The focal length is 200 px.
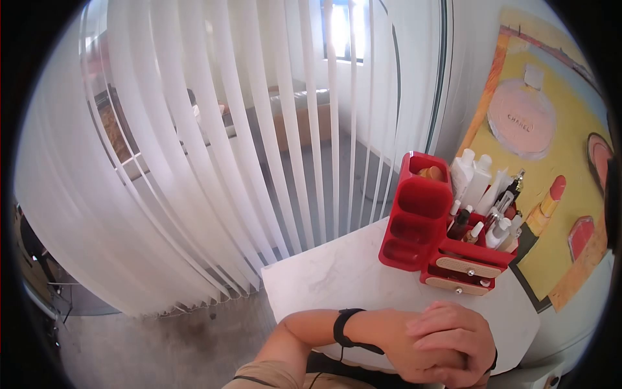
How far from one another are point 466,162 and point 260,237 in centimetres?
88.5

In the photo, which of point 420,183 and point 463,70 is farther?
point 463,70

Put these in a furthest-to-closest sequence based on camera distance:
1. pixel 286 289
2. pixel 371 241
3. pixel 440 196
1. pixel 371 241
2. pixel 286 289
3. pixel 440 196

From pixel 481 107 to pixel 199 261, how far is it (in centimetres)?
167.1

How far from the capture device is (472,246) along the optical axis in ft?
1.08

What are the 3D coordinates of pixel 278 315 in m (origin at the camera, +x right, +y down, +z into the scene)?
(-0.100, 0.276, 0.430)

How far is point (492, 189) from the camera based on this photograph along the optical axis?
32.2cm

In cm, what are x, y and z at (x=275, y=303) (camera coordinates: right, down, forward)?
(-11.0, 25.6, 45.5)

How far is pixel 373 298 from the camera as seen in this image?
1.455 ft

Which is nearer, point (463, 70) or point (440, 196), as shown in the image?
point (440, 196)

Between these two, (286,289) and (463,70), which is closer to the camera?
(286,289)

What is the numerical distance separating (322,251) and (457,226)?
1.169 feet

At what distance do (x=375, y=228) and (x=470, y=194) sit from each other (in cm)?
30.4

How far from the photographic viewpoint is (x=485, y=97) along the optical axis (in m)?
0.59

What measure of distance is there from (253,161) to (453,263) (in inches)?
27.23

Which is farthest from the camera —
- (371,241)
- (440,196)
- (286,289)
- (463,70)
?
(463,70)

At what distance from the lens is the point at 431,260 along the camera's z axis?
398 millimetres

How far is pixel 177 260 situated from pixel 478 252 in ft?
3.82

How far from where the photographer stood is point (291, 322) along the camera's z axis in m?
0.32

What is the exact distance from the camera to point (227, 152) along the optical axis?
0.59 m

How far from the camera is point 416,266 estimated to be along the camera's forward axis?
46.3cm

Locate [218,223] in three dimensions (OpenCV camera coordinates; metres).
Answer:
(-0.427, 0.082, 0.766)

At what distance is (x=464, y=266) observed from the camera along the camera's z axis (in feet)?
1.15
